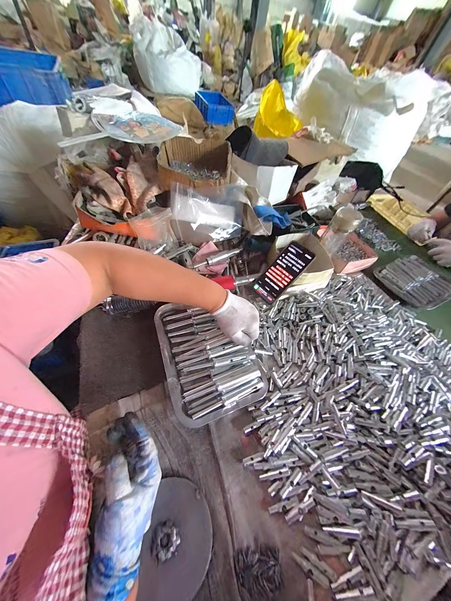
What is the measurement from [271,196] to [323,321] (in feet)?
1.28

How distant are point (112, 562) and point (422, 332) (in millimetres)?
757

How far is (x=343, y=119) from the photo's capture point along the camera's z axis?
156.6cm

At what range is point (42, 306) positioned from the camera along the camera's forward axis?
0.740 feet

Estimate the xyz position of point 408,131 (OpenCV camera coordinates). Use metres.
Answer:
(1.439, -1.326, 1.512)

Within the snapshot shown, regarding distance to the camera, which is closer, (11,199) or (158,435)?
(158,435)

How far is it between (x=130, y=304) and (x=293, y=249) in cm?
41.0

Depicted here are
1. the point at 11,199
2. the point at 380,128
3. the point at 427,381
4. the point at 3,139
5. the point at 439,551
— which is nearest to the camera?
the point at 439,551

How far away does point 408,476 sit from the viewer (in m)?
0.33

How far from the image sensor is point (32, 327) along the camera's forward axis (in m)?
0.22

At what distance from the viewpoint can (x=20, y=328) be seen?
0.693 feet

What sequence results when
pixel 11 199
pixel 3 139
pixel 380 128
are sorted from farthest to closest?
pixel 380 128, pixel 11 199, pixel 3 139

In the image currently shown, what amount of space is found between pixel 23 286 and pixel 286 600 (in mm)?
523

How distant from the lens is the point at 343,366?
1.396 ft

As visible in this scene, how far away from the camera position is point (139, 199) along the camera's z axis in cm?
45.8

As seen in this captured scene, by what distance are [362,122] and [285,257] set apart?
1.91m

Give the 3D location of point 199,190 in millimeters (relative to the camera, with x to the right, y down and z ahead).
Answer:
(-62, -265, 466)

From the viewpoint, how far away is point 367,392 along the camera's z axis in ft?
1.30

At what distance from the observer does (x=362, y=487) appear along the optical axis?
0.32m

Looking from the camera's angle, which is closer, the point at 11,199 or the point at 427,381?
the point at 427,381

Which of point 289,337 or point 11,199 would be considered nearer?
point 289,337

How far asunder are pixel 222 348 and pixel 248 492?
23.5 centimetres

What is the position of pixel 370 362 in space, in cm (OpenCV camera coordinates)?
(32.1, 13.7, 42.6)
